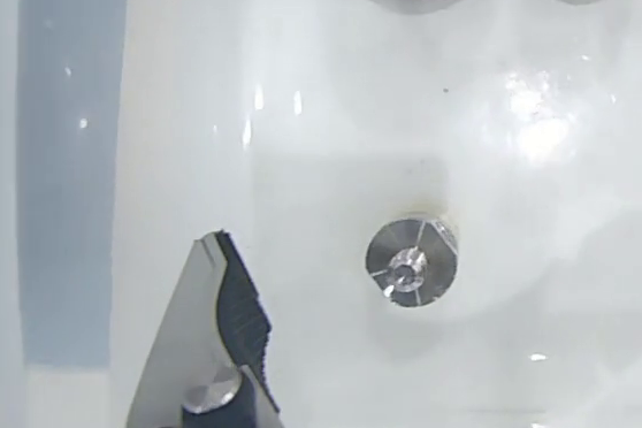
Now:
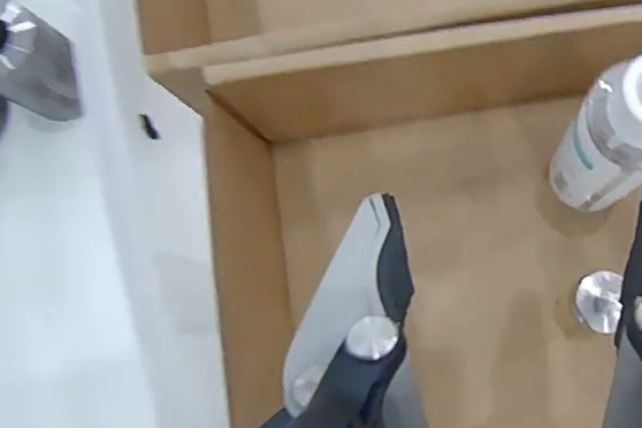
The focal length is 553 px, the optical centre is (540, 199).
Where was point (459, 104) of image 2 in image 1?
out of view
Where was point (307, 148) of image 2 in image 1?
out of view
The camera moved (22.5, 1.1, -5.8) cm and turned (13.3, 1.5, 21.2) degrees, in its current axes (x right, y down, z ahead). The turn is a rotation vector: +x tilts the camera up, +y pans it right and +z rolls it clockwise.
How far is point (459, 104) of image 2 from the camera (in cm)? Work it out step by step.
Match in image 1: out of view, so can't triangulate
Depth by eye ≈ 27.4 cm
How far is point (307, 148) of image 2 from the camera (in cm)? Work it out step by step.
Match in image 1: out of view, so can't triangulate
Depth by eye ≈ 27.2 cm
